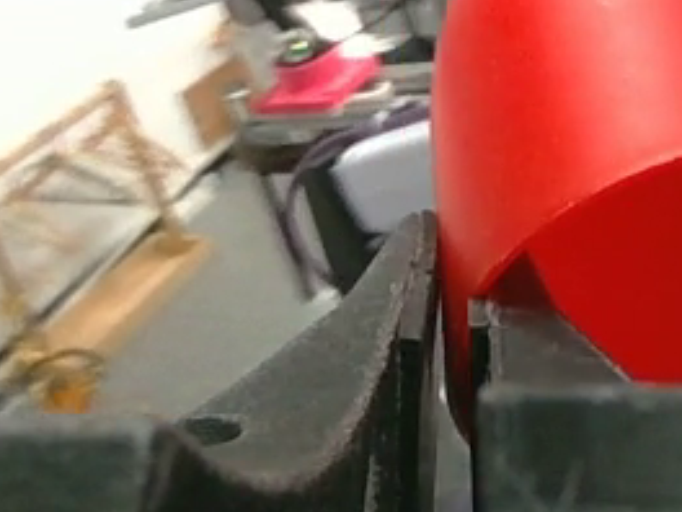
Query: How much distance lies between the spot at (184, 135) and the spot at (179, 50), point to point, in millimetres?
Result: about 282 mm
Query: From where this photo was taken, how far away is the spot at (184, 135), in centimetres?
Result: about 346.1 cm
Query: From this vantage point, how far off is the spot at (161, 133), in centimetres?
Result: about 337.4 cm
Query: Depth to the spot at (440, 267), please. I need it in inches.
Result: about 5.0 in
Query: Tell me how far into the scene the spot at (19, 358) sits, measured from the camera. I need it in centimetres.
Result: about 291.8 cm
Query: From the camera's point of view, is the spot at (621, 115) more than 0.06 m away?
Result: yes
